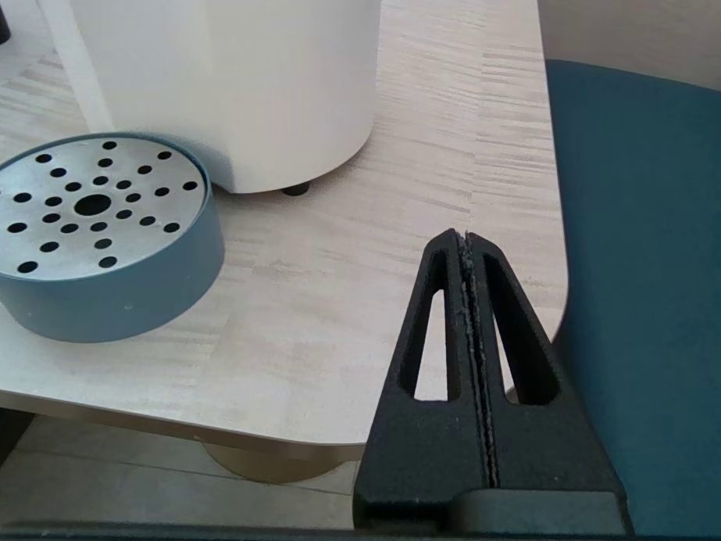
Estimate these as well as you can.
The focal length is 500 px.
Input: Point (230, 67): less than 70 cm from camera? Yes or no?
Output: Yes.
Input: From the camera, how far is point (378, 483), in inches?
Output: 2.7 in.
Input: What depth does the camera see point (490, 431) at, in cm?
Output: 7.5 cm.
